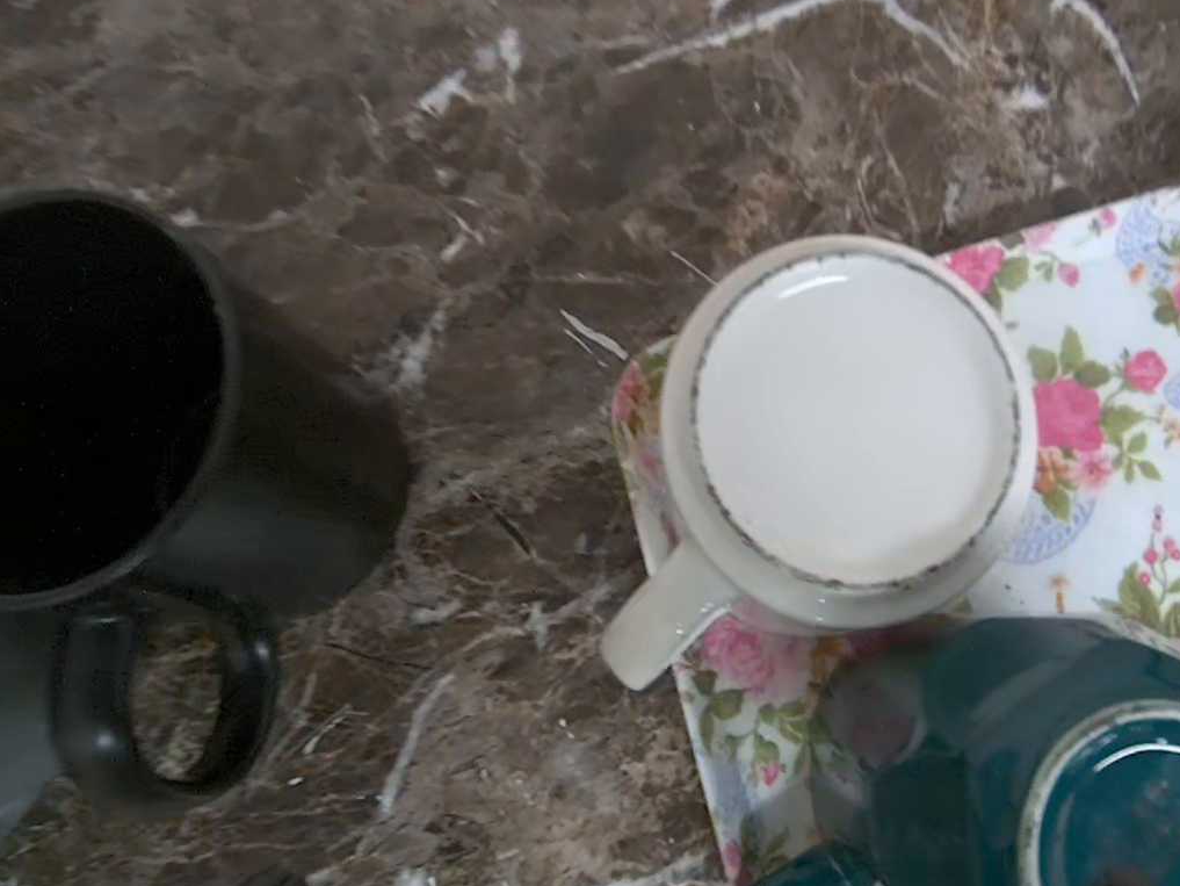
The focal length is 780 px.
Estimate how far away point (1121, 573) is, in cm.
23.9
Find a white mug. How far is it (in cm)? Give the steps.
Pixel: (851, 417)
Edges: (803, 630), (891, 242)
Size in pixels = sqrt((891 - 803)^2 + (630 - 242)^2) = 398 px
Actual size: about 8.1 cm
Depth = focal length * actual size / size in pixels = 780 * 8.1 / 398 = 15.9 cm
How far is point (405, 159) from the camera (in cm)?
27.0
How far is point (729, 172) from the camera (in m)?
0.269
